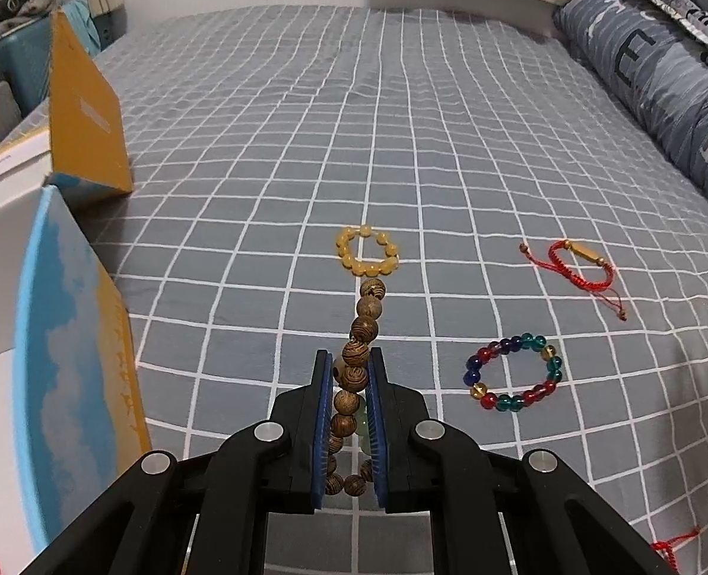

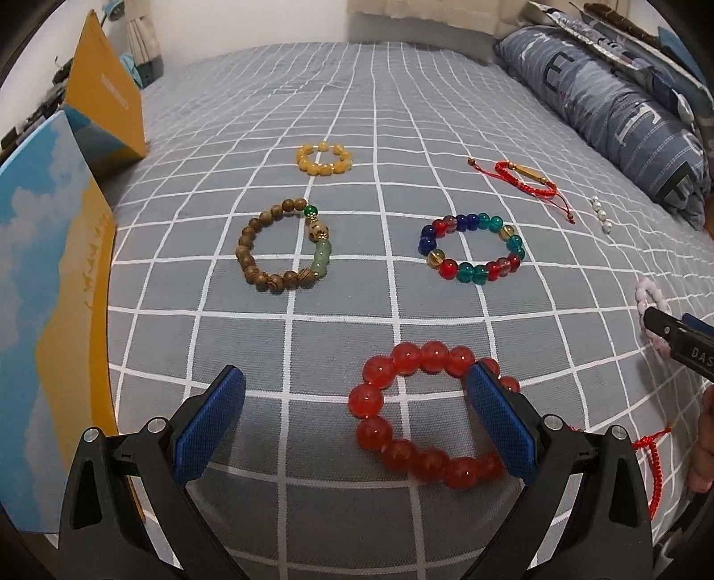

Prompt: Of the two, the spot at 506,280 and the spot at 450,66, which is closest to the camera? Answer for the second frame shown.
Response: Closer: the spot at 506,280

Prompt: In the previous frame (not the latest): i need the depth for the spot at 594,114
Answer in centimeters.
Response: 58.9 centimetres.

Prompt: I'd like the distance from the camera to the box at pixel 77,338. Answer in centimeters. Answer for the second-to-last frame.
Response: The box at pixel 77,338 sits about 13.8 centimetres away.

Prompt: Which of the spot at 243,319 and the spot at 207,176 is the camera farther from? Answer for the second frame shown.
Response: I think the spot at 207,176.

